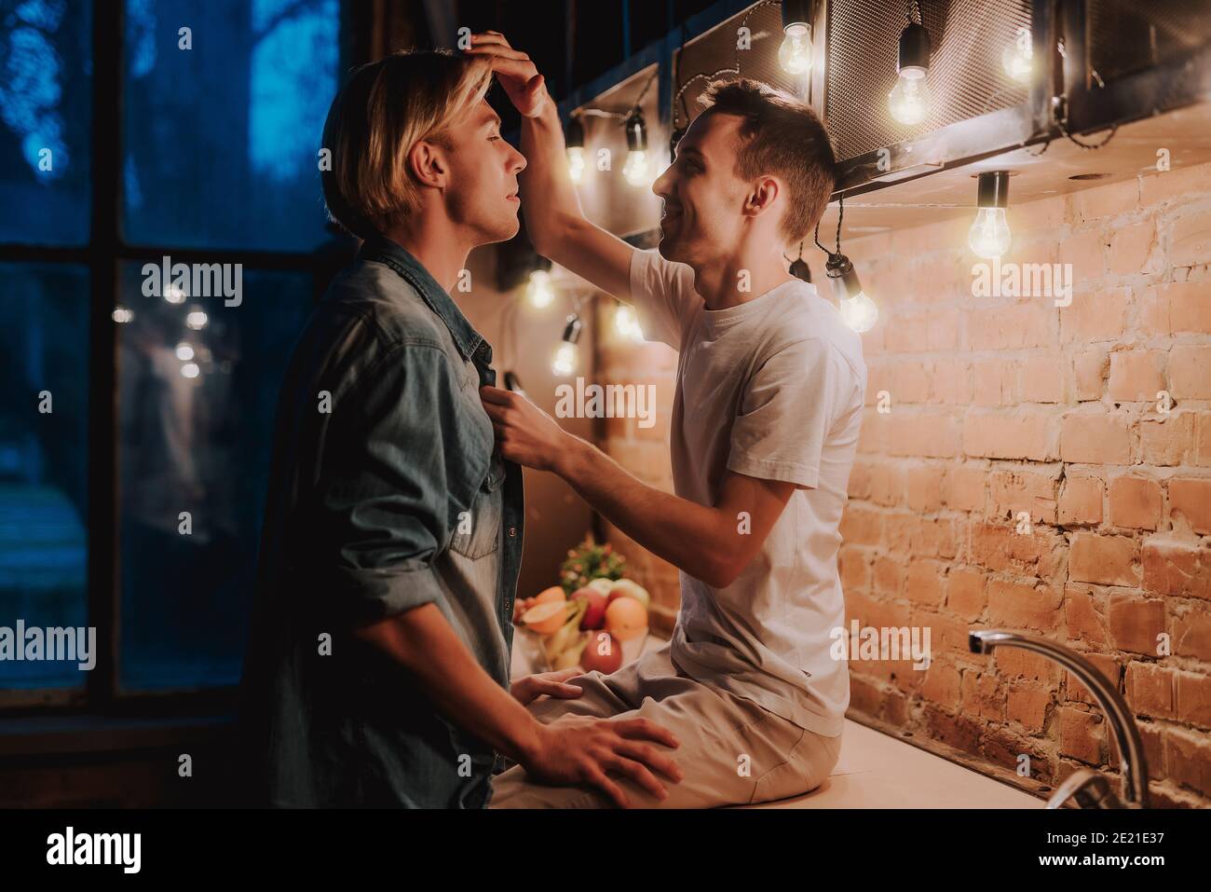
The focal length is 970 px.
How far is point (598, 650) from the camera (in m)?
2.385
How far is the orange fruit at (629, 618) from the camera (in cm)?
252.0
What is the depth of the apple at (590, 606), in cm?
254.5
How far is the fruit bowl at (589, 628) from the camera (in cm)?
249.2
